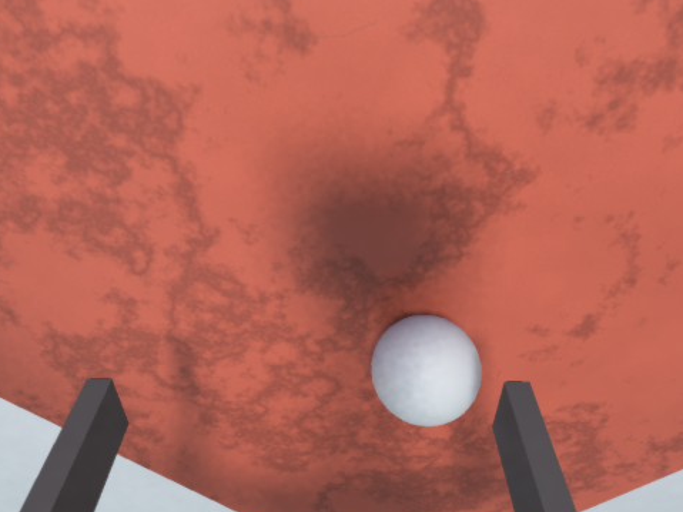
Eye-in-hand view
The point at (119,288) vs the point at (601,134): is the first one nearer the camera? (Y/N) N.
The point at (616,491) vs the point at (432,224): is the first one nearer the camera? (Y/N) N.
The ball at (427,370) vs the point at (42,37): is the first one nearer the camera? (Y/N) N.
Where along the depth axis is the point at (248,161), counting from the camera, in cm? 16.7 cm.
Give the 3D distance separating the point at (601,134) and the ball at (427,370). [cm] 9.2 cm.
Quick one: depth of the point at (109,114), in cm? 15.8 cm.
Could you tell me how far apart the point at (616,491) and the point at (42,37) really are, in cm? 32.1 cm.
